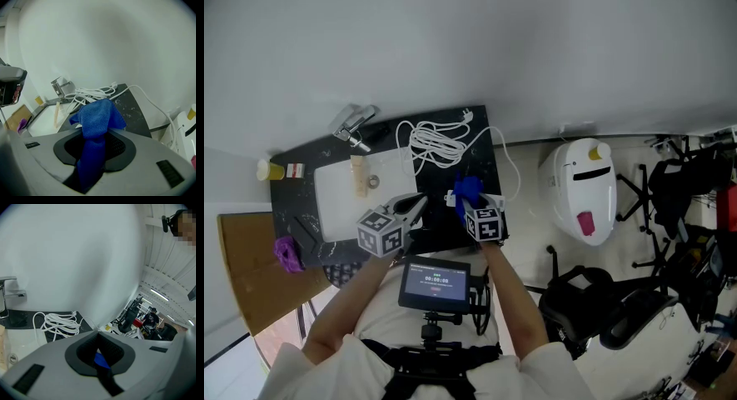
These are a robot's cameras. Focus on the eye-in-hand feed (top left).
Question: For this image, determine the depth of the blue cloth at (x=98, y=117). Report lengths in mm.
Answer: Looks like 88 millimeters.

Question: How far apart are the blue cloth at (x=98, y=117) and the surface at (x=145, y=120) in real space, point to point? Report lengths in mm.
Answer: Around 135 millimeters.

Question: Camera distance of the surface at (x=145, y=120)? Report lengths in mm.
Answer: The camera is 126 millimeters from the surface at (x=145, y=120).

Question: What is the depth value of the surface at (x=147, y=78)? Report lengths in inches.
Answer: Close to 12.8 inches.

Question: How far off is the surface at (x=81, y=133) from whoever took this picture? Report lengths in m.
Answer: Roughly 0.076 meters.

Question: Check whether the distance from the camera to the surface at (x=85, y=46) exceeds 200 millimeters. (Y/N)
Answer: Y

